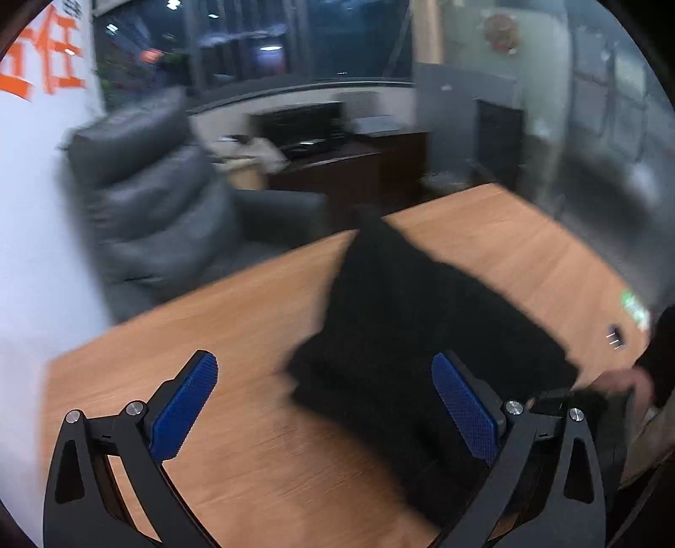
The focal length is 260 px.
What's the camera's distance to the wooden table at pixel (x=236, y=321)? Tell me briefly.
Looks like 15.6 in.
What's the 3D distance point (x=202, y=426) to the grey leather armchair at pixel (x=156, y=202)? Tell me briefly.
About 31.2 in apart.
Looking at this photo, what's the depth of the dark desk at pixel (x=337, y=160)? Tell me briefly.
50.1 in from the camera.
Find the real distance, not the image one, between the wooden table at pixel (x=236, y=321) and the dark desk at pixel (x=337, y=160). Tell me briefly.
About 44.5 in apart.
